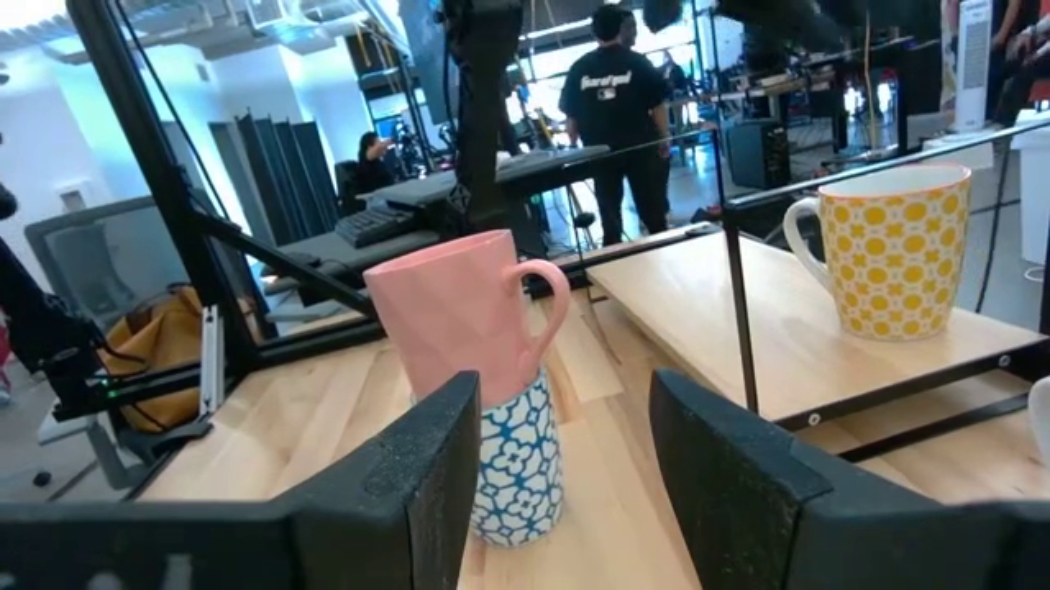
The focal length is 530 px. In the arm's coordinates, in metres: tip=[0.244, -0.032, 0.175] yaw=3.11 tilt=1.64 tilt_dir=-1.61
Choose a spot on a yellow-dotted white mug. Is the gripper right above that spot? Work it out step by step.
Yellow-dotted white mug: pixel (894, 251)
Spot straight below the gripper: below the picture
Error right in the picture: about 0.218 m
Error up in the picture: about 0.236 m
Picture right, in the arm's axes = (cos(yaw), sin(yaw)) = (cos(3.11), sin(3.11)) = (-1.000, 0.032)
Picture up, in the arm's axes = (-sin(yaw), cos(yaw)) = (-0.032, -1.000)
Move = error right * picture right + error up * picture up = 0.218 * (-1.000, 0.032) + 0.236 * (-0.032, -1.000) = (-0.226, -0.229) m
New position = tip + move = (0.244, -0.032) + (-0.226, -0.229) = (0.018, -0.261) m
Distance to move = sqrt((-0.226)^2 + (-0.229)^2) = 0.322 m
Lined up (within 0.02 m)? 0.322 >= 0.02, so no
